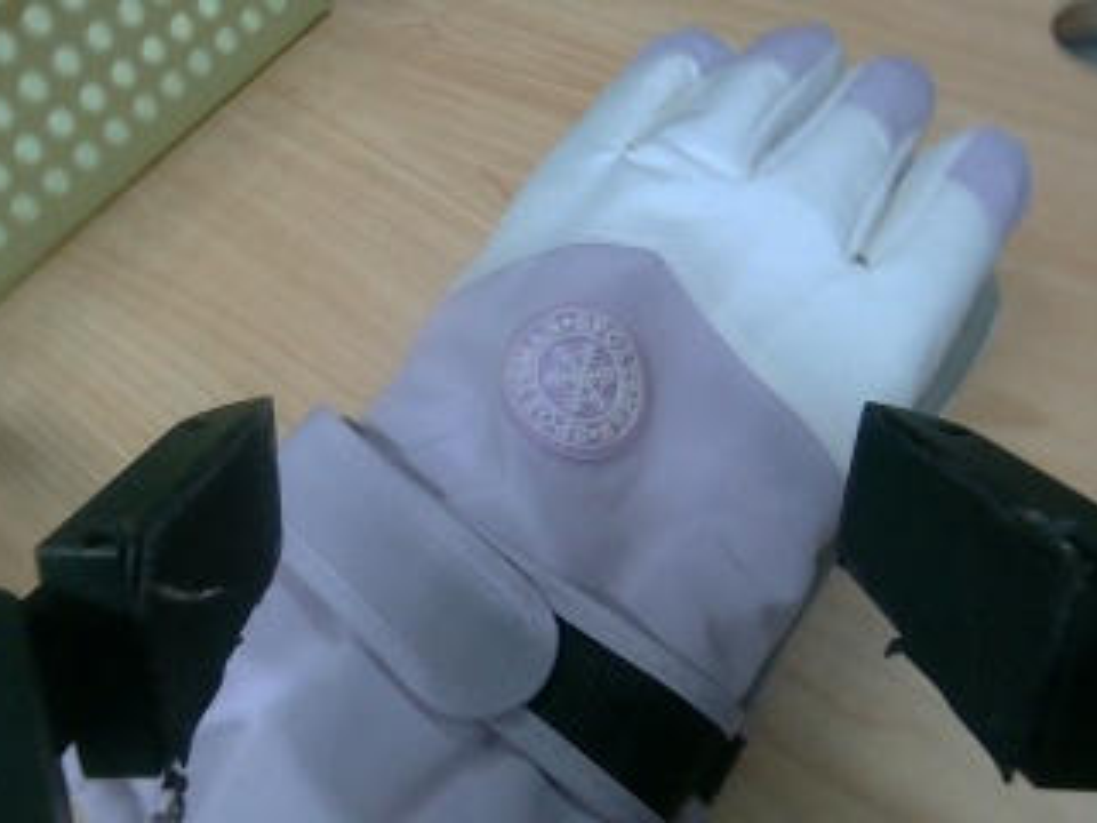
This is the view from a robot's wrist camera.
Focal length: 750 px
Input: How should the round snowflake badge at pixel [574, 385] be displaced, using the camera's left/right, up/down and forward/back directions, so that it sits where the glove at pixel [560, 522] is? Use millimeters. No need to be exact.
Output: left by 3 mm, down by 25 mm, back by 5 mm
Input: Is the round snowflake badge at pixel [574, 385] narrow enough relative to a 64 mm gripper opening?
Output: yes
